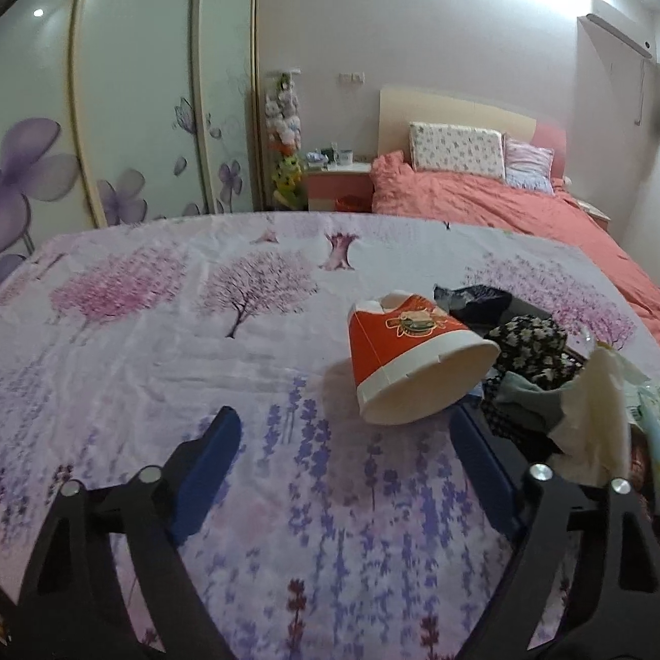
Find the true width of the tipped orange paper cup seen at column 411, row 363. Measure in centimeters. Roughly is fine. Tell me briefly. 8 cm
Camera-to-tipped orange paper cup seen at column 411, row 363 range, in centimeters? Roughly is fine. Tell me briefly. I'd estimate 16 cm.
